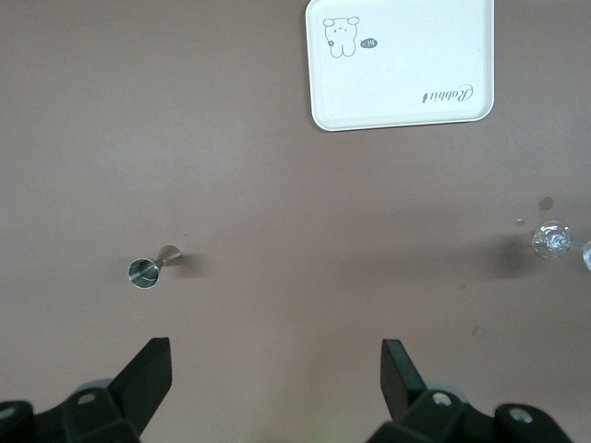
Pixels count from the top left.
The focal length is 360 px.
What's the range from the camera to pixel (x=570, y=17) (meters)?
0.590 meters
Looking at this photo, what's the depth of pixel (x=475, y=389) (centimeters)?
68.6 centimeters
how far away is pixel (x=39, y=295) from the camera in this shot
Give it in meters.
0.666 meters
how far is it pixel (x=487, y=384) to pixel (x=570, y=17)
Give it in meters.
0.663 meters
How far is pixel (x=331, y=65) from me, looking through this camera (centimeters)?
60.1 centimeters
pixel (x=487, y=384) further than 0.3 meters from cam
yes
